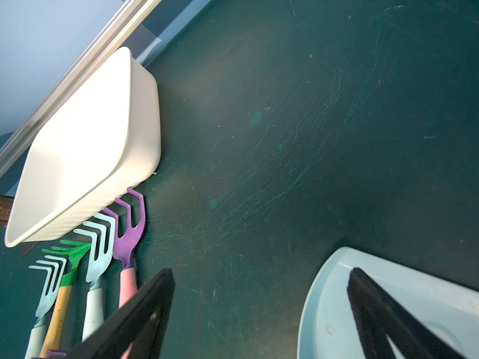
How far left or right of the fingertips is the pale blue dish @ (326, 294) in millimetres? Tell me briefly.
It comes to 60 millimeters to the right.
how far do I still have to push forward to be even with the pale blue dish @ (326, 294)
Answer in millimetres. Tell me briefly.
Approximately 47 millimeters.
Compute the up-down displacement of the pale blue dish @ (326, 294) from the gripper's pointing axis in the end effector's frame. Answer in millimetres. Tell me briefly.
Offset is 73 millimeters down.
